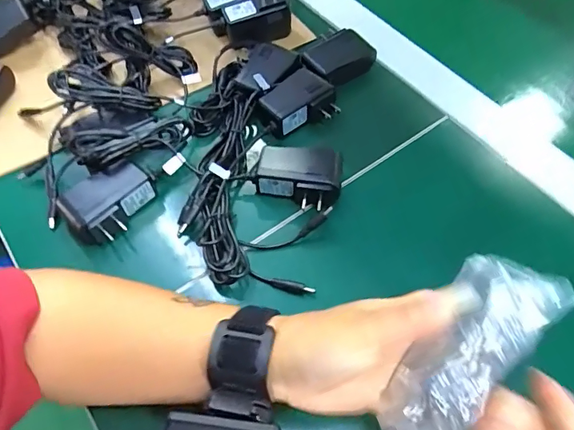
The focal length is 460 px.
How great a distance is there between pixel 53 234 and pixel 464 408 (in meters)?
0.393

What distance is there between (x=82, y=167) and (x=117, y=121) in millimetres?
56

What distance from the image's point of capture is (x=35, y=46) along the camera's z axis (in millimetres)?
513

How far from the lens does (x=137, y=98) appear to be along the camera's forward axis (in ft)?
1.319

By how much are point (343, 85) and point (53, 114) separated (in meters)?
0.285

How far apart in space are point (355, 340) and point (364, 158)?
0.235m

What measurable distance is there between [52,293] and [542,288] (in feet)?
0.903

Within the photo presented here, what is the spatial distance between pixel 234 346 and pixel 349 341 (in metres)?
0.066

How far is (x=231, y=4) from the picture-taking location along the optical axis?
47.5cm

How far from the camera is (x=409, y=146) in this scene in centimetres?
43.1

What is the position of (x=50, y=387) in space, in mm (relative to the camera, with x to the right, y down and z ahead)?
(-144, 105, 277)

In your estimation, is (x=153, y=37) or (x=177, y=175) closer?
(x=177, y=175)

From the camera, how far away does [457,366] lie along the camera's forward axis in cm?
22.5

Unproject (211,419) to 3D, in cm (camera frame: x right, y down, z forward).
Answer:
(-4.2, 11.3, 25.2)

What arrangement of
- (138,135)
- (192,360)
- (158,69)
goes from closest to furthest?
(192,360)
(138,135)
(158,69)

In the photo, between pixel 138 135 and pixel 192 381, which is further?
pixel 138 135

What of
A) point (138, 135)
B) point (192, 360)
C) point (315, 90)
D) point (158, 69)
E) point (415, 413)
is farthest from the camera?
point (158, 69)

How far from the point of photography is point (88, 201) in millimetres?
367

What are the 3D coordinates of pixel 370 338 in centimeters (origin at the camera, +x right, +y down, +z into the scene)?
(4.0, 5.9, 21.9)

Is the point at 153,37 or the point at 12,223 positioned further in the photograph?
the point at 153,37

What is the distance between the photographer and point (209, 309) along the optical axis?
272 mm

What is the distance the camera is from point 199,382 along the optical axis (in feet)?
0.869

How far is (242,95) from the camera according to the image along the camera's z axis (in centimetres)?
44.0
